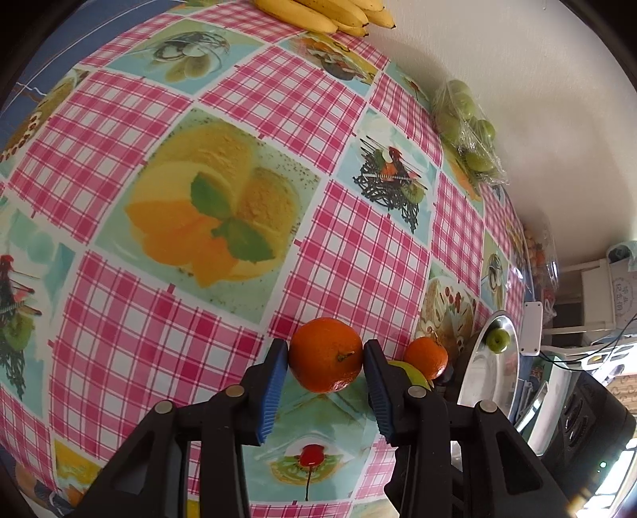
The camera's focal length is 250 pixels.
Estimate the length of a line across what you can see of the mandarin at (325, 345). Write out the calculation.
Real span ≈ 3.9 cm
Opposite edges: (325, 317), (325, 393)
Span in the image = 393 - 317 = 76 px
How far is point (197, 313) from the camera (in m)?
0.12
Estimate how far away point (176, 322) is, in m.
0.12
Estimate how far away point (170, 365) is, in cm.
11.1
